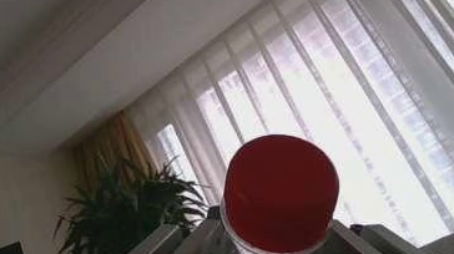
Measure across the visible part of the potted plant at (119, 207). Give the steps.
Actual span ≈ 59.4 cm
Edge pixels: (64, 240), (175, 175)
Span in the image = √((175 - 64)² + (240 - 175)²) = 129 px
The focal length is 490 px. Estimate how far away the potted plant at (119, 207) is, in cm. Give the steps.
Depth = focal length · actual span / span in the image = 490 · 59.4 / 129 = 225.6 cm
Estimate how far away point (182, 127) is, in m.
3.123
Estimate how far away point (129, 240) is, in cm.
213.2
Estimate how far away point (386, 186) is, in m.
2.445
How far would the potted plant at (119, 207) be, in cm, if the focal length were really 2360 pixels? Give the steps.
Depth = focal length · actual span / span in the image = 2360 · 59.4 / 129 = 1086.7 cm
